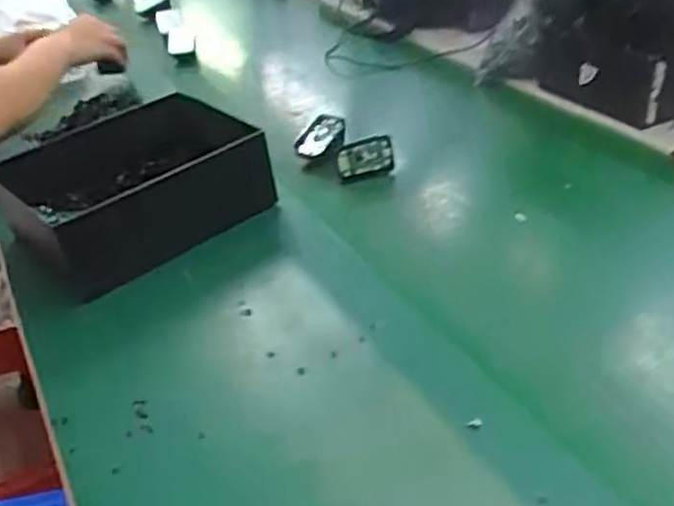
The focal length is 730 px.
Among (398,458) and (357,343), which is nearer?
(398,458)

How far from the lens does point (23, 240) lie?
2.566 ft

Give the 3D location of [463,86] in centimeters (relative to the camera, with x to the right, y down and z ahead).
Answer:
(19.9, -26.1, 114.6)

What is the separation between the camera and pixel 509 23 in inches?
42.26

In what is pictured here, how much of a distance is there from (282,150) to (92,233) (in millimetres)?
250

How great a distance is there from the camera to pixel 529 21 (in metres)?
1.054

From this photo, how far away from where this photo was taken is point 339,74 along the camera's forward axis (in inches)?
50.52

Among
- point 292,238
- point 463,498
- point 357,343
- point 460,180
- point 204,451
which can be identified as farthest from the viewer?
point 460,180

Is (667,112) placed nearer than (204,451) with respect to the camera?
No

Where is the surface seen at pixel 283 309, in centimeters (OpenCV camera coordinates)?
(-4.6, 4.9, 64.3)

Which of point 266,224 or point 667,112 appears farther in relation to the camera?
point 667,112

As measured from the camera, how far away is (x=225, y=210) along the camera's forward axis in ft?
2.564

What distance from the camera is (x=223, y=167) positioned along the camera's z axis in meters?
0.758

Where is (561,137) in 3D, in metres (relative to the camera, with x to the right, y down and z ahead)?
(0.303, -0.155, 0.971)

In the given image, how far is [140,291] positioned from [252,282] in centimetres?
10.9

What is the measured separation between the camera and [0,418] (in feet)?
5.016

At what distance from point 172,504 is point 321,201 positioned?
0.423m

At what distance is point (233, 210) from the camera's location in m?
0.785

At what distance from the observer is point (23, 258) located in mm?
801

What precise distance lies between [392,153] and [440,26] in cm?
56.4

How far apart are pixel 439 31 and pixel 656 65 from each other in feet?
1.681

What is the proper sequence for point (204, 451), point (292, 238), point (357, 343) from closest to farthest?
point (204, 451) < point (357, 343) < point (292, 238)

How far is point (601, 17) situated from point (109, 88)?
76.5 centimetres
